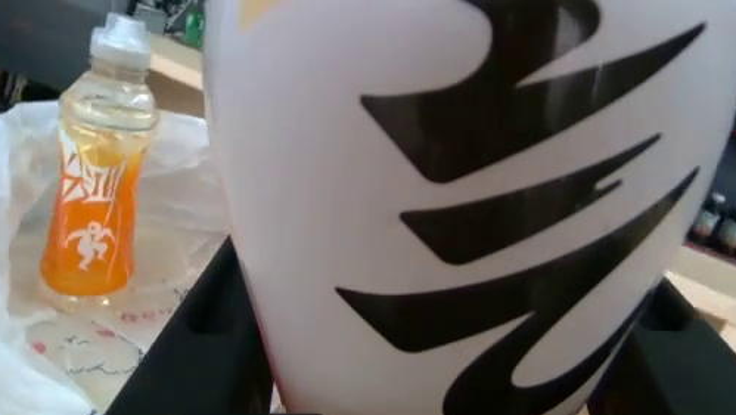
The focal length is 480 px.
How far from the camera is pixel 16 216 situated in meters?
0.367

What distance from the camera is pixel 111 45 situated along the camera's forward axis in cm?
34.6

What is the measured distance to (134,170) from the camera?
38.6 centimetres

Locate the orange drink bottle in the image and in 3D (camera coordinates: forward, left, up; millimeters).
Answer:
(99, 185), at (366, 199, 16)

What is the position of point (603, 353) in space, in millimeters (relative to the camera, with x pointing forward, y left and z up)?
(70, -35, -22)

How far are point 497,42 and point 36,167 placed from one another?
0.435 m

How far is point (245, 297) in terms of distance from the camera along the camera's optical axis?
89 millimetres

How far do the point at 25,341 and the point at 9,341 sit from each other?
0.062ft

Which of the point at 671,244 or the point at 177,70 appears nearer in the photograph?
the point at 671,244

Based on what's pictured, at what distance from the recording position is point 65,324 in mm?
373

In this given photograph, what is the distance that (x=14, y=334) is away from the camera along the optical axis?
0.326m

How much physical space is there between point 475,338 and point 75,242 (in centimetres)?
39.5

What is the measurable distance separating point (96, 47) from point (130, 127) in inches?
2.29

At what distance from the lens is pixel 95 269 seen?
15.39 inches

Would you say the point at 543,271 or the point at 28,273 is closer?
the point at 543,271

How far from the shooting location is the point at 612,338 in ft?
0.227

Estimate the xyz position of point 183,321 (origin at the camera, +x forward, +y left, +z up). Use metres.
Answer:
(0.082, 0.031, -0.019)

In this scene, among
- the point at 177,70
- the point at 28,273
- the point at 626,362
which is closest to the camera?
the point at 626,362
